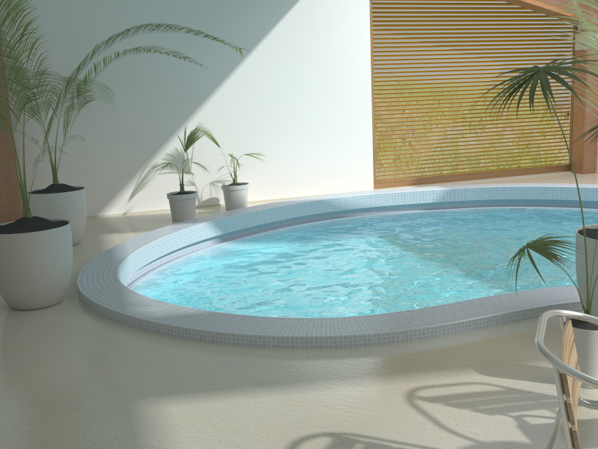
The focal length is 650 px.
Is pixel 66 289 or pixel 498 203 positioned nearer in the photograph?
pixel 66 289

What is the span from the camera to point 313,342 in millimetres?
4120

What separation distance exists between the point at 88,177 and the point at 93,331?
17.0ft

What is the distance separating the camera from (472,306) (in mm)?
4541

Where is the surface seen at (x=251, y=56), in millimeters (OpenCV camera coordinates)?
(-709, -2533, 9826)

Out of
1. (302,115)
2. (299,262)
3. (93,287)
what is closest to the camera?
(93,287)

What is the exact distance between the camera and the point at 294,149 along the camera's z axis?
10283mm

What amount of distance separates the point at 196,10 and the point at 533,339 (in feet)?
23.7

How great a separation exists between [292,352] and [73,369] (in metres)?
1.33

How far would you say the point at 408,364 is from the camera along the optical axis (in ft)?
12.5

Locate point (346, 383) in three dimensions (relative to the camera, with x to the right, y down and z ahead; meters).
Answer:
(0.26, 0.88, 3.60)

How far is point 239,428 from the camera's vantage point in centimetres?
316

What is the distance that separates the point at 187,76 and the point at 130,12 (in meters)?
1.17

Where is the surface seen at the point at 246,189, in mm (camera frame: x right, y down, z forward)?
(-765, -512, 9558)

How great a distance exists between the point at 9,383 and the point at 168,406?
107 cm

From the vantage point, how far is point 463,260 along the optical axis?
23.5 feet

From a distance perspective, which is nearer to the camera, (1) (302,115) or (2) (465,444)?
(2) (465,444)

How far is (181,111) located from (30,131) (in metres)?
2.10

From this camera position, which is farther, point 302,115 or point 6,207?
point 302,115

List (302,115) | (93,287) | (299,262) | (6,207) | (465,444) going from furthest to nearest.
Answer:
1. (302,115)
2. (6,207)
3. (299,262)
4. (93,287)
5. (465,444)

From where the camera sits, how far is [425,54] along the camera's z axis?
36.9 feet

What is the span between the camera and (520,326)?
14.2 feet

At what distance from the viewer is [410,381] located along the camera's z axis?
358 centimetres
